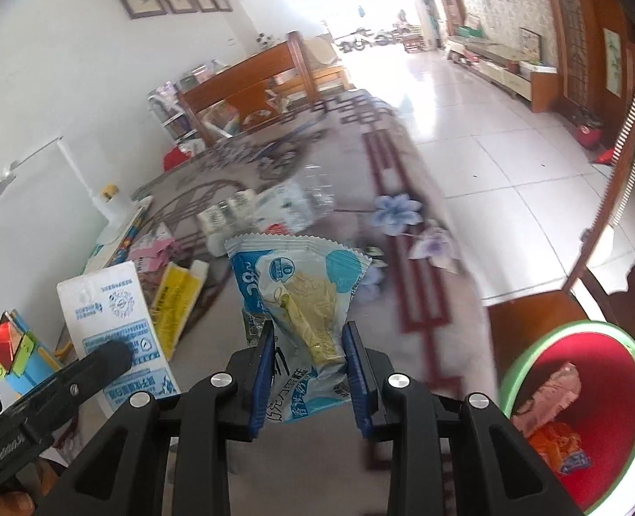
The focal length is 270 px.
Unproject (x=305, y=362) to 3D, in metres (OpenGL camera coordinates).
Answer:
(-0.005, -0.043, -0.105)

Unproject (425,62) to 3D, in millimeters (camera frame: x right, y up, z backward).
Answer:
(1524, 2725, -2829)

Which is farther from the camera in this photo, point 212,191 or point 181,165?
point 181,165

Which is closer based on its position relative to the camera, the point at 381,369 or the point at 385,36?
the point at 381,369

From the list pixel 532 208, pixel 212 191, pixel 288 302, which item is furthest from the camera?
pixel 532 208

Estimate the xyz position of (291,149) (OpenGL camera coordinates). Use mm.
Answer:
(-47, 205, -484)

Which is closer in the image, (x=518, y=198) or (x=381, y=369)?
(x=381, y=369)

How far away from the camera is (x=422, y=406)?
6.4 centimetres

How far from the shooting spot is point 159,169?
1.004 m

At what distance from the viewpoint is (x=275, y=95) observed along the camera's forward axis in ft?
5.499

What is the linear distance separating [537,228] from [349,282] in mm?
1313

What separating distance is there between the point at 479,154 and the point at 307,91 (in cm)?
128.6

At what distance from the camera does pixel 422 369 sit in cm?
18.0

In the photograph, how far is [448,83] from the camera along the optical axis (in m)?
2.168

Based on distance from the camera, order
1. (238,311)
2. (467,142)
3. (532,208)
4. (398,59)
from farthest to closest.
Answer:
(398,59) → (467,142) → (532,208) → (238,311)

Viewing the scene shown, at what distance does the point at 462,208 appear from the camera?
1.182 m

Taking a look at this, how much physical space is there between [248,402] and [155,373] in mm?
85

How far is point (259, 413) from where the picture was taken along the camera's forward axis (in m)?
0.070

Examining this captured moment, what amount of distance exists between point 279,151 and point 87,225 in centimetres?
67.8

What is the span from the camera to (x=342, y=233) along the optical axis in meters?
0.298

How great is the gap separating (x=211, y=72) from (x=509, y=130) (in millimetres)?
2064

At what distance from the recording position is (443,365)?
17.5cm

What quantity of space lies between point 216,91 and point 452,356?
2.702 ft
